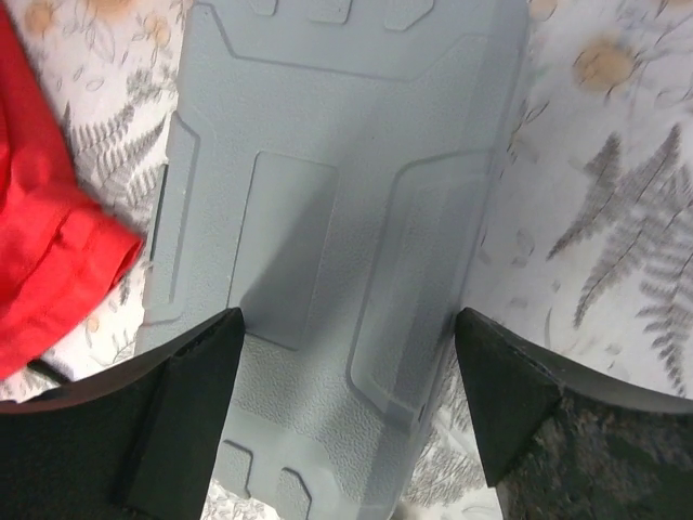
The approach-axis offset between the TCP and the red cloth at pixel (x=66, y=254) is 2.7 in.
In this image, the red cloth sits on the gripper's left.
